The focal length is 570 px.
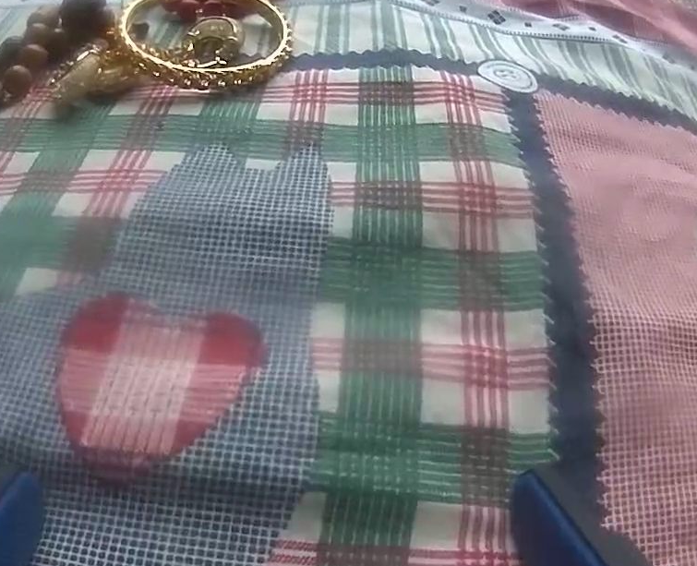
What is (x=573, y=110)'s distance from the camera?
195 millimetres

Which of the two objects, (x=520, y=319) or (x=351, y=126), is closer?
(x=520, y=319)

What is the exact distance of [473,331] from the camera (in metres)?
0.134

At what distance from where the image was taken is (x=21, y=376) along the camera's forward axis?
0.112 metres

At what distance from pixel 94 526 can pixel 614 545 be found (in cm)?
9.5

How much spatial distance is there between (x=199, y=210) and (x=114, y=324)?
1.56 inches

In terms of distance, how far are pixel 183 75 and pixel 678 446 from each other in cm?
18.3

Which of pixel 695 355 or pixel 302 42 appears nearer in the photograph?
pixel 695 355

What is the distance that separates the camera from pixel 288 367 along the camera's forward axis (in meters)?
0.123

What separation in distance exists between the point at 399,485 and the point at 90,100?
16.3 cm

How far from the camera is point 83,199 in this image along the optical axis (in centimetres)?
14.7

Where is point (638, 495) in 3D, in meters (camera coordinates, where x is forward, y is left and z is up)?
(0.112, -0.068, -0.047)

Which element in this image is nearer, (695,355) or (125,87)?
(695,355)

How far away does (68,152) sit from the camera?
0.161 m

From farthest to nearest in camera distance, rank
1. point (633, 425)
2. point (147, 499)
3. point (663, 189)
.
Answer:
point (663, 189) > point (633, 425) > point (147, 499)

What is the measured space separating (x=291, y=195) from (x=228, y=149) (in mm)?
29

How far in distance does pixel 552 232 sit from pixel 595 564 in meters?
0.098

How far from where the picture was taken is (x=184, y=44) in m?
0.195

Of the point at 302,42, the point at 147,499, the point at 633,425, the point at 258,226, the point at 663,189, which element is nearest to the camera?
the point at 147,499

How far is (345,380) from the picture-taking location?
122mm

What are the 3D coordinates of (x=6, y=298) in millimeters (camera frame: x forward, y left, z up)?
(125, 86, -4)

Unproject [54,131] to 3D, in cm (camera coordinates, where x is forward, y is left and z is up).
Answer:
(16.9, 9.8, 5.3)

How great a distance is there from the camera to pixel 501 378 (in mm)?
127
